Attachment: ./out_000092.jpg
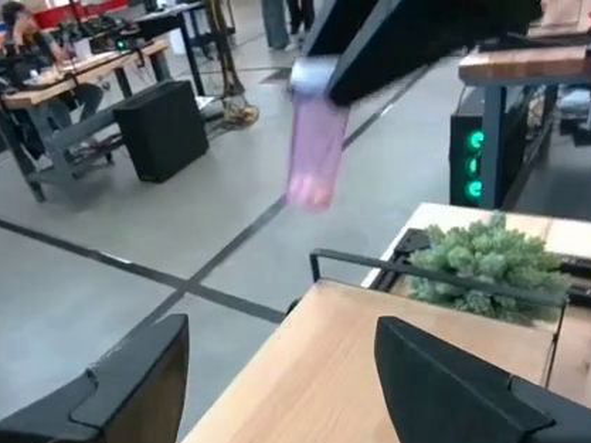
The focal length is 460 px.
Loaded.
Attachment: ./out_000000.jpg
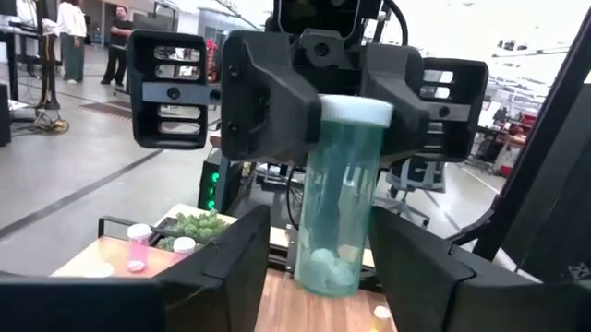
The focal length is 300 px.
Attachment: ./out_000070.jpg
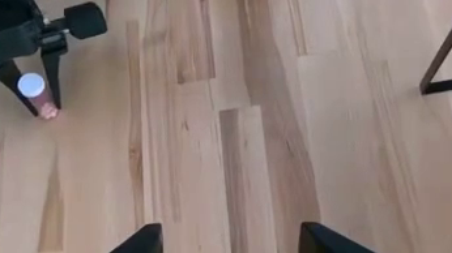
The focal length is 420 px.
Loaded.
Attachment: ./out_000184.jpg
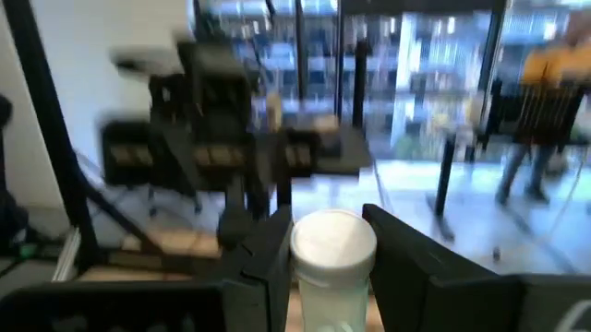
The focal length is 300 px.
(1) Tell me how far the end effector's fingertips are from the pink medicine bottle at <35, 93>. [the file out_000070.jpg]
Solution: 39 cm
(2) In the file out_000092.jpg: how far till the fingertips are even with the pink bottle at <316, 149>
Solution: 8 cm
